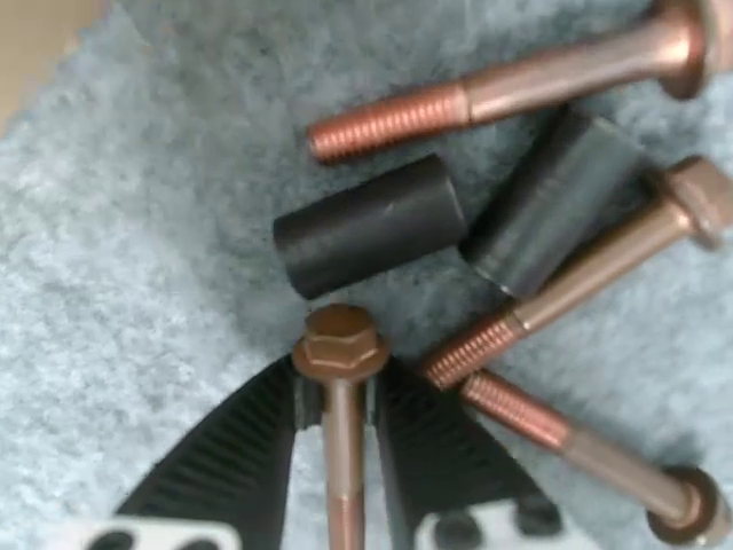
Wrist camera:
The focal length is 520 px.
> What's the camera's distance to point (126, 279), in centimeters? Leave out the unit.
11.5
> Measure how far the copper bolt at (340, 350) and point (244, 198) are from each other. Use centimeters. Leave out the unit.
3.7
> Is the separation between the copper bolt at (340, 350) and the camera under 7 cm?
No.
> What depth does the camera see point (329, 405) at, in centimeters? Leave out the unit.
11.2
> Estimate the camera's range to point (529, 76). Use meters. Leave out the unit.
0.090
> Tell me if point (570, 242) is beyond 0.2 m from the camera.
No.
